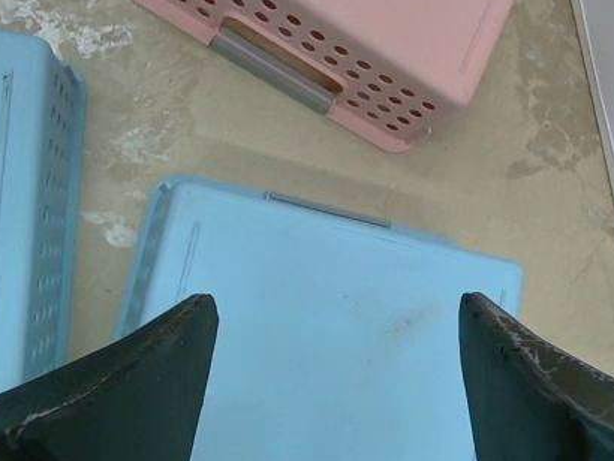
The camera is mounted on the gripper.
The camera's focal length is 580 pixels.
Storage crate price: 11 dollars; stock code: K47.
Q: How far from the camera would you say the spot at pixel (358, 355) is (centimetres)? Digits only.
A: 28.1
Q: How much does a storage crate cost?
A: A storage crate costs 11 dollars.
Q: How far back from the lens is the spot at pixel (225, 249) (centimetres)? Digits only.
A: 26.7
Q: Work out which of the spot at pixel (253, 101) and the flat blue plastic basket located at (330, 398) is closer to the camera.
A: flat blue plastic basket located at (330, 398)
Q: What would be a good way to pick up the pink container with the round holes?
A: Grip it by the grey handle.
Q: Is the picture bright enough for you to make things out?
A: Yes, the lighting is even and things are easy to make out.
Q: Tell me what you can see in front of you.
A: Two light blue plastic containers and a pink one with holes rest on a worn, stained floor, with two dark gripper fingers in the foreground.
